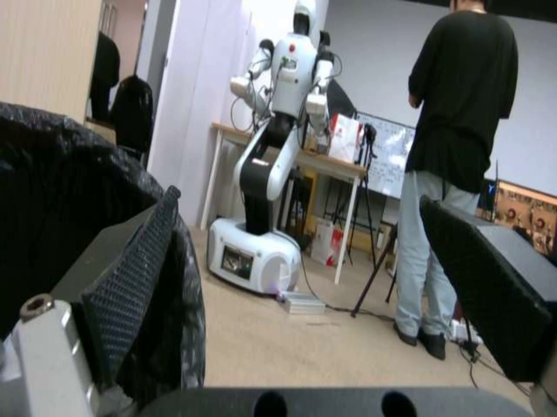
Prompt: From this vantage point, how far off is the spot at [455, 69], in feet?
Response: about 4.4 feet

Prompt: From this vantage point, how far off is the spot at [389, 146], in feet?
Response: about 12.7 feet

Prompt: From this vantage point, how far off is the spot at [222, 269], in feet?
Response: about 4.7 feet

